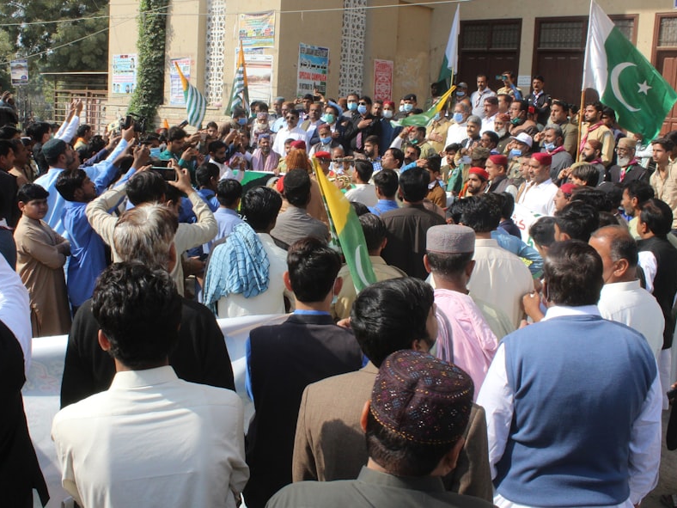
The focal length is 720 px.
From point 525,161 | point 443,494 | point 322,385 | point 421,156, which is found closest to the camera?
point 443,494

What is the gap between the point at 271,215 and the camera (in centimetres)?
443

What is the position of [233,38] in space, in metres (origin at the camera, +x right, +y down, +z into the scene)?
(-2.63, -5.38, 17.95)

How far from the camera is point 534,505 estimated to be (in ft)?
8.58

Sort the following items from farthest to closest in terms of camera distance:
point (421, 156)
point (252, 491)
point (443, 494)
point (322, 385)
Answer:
point (421, 156)
point (252, 491)
point (322, 385)
point (443, 494)

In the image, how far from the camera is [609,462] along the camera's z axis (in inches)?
102

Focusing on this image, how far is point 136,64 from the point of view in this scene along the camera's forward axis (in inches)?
794

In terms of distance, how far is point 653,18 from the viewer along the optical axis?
15615mm

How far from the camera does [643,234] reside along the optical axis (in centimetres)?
505

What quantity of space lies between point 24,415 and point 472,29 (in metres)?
17.6

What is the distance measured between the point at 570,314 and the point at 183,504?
155 centimetres

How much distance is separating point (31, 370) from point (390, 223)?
269 cm

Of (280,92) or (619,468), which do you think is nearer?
(619,468)

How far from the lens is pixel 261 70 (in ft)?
56.8

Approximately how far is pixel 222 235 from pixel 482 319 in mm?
2659

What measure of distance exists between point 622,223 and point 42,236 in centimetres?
418

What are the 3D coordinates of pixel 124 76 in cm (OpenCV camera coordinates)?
(-616, -509, 2059)

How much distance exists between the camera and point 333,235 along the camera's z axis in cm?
410

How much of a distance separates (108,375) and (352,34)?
55.5 ft

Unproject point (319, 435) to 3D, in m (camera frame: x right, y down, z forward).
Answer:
(-0.06, 0.57, 2.28)

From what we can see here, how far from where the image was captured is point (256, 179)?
906cm

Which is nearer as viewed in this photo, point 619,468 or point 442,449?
point 442,449

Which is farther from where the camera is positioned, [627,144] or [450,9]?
[450,9]
